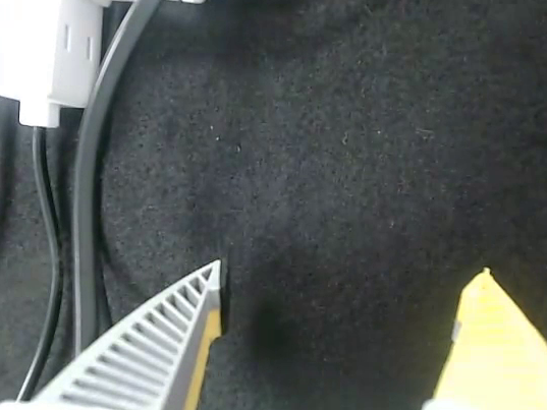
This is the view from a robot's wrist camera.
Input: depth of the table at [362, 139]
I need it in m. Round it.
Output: 0.14 meters.
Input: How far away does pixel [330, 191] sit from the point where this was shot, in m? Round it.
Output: 0.14 meters.
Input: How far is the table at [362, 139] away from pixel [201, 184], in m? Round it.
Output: 0.05 meters.
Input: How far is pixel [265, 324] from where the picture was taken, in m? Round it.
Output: 0.14 meters.
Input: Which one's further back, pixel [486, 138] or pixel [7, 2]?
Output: Pixel [486, 138].
